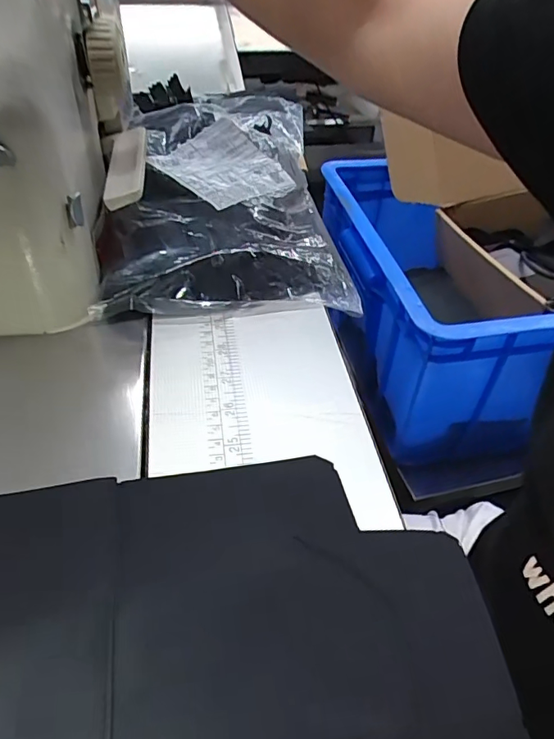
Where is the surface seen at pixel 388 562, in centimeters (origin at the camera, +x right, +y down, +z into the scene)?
(5.0, 8.6, 23.1)

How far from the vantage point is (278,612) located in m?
0.214

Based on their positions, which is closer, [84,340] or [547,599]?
[547,599]

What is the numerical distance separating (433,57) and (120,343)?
10.91 inches

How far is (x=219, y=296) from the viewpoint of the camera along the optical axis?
34.8 cm

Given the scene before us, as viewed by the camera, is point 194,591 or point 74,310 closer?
point 194,591

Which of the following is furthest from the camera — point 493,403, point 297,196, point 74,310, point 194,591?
point 493,403

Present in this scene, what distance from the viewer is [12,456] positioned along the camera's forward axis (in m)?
0.384

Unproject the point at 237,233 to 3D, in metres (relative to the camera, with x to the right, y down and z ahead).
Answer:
(-0.027, -0.093, 0.357)

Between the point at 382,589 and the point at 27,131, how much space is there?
0.273m

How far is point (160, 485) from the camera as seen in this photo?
0.252 meters

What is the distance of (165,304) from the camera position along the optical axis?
0.341 metres

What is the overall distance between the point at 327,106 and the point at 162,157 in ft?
7.203

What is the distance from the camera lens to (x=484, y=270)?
703 mm

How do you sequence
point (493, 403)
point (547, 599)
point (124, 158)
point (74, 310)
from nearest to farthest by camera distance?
point (547, 599) → point (74, 310) → point (124, 158) → point (493, 403)

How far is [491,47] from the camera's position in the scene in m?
0.275

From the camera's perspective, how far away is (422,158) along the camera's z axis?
665 mm

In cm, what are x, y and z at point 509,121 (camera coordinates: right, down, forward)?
(13.9, -14.9, 31.1)

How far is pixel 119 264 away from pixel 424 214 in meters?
0.534

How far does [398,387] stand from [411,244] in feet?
1.054

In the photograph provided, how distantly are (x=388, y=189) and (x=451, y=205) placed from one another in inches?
3.70

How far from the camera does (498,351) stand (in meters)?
0.475

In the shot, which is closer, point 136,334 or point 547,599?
point 547,599
